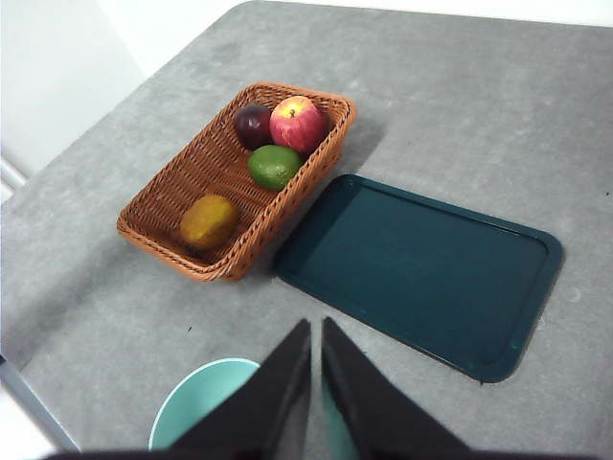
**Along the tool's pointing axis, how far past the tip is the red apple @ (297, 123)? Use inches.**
around 16.9 inches

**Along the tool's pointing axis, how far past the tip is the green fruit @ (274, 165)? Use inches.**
around 15.8 inches

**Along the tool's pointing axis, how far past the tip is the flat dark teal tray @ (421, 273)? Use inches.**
around 11.3 inches

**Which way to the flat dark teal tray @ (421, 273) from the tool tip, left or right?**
right

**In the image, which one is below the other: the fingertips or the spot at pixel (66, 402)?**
the spot at pixel (66, 402)

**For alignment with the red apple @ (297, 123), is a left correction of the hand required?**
yep

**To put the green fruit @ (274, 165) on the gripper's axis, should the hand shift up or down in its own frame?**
down

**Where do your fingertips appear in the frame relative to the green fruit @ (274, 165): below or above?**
below

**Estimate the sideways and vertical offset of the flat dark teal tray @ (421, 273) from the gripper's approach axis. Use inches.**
right by 4.3 inches, down by 5.1 inches

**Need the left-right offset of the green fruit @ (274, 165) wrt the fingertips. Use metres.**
left by 0.047 metres

